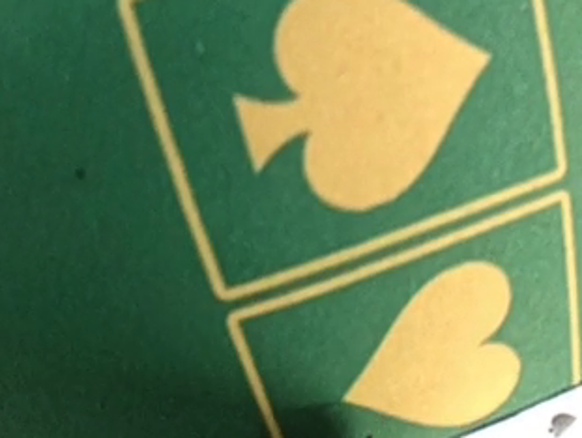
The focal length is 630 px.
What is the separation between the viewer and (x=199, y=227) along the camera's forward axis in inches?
3.21

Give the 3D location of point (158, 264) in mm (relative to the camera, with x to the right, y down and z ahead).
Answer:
(-18, 6, 82)

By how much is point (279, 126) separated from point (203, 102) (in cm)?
1.0

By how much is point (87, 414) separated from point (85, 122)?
0.04m

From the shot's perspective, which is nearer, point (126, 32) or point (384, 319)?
point (126, 32)

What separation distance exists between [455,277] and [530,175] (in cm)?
1.9

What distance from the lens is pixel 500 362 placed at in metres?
0.10

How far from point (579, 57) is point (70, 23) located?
0.07 m

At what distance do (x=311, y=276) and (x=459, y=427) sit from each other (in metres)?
0.04

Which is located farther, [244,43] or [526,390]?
[526,390]

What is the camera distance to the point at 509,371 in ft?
0.33

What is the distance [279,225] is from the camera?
84mm

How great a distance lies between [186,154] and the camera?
0.255ft

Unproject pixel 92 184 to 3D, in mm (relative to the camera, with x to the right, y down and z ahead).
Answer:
(-25, -4, 77)

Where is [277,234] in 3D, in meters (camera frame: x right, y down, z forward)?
(-0.002, 0.002, 0.084)

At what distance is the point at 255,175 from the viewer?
3.17 inches

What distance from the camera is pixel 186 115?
76 millimetres

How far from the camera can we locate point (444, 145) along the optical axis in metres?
0.08

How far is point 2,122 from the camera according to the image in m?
0.07

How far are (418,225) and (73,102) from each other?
0.162ft
